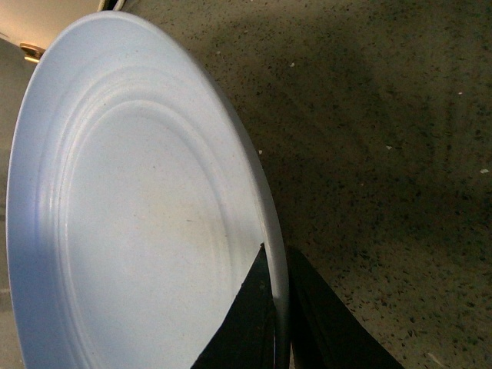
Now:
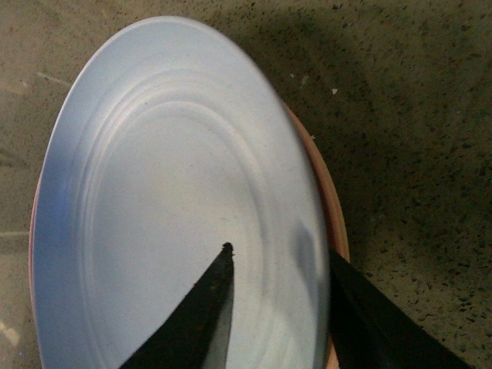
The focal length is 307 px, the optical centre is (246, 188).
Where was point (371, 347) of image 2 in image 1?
on the gripper
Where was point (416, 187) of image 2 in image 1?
[313, 216]
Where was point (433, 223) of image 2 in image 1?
[324, 241]
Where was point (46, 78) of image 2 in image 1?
hidden
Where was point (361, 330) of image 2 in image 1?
on the gripper
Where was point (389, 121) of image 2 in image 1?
[294, 172]
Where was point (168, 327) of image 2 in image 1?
on the gripper
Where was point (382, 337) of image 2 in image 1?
on the gripper
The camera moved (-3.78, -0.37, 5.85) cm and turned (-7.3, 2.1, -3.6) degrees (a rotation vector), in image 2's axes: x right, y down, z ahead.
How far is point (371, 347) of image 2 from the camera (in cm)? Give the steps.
Match in image 1: it moves with the camera, so can't triangulate
Depth by eye: about 6.8 cm
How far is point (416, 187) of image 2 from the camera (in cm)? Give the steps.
Match in image 1: (313, 216)
Lens distortion: small
Corrected for the turn = (313, 216) rotated by (7.3, -2.1, 3.6) degrees = (300, 181)
Shift in x = 300 - 416 = -116 px
Pixels from centre = 300 - 246 = 54 px
Depth = (focal length * move right - pixels from centre * move ahead) / shift = (307 * (-3.78) - 54 * 5.85) / (-116) = (-1160.46 - 315.9) / (-116) = -1476.36 / (-116) = 12.7 cm
